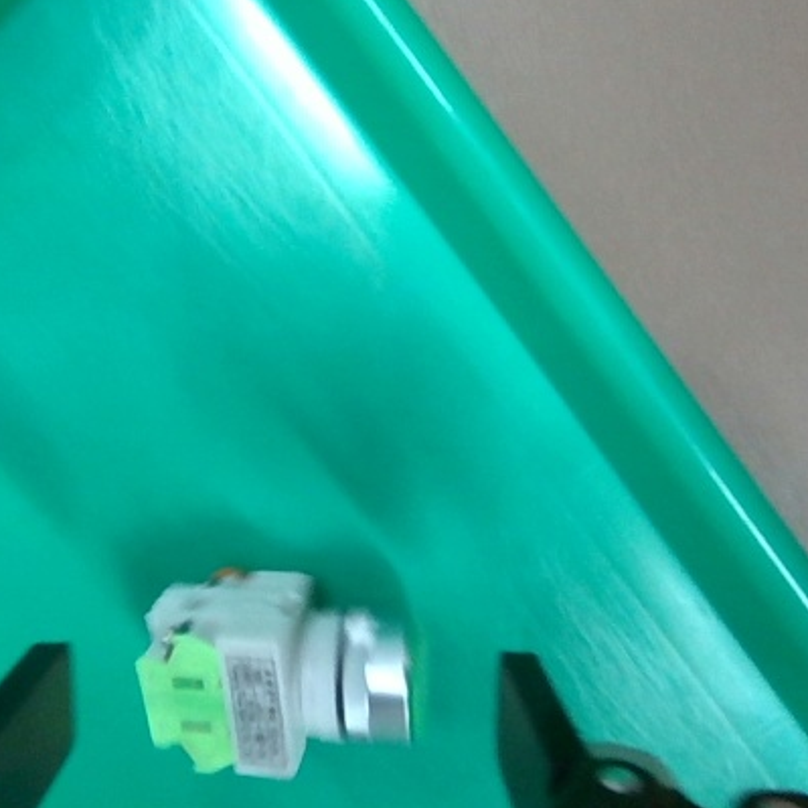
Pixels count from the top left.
Would the tray at (88, 316) remain out ahead of the end effector after it moves 20 mm forward? Return a boolean.
Answer: true
Is the tray at (88, 316) left or right of the robot hand? Tell me briefly.
Answer: Left!
Teleop question: on the wrist feed, do I drive up or down to aim at the tray at (88, 316)? Tell me briefly.
Answer: Needs to go up.
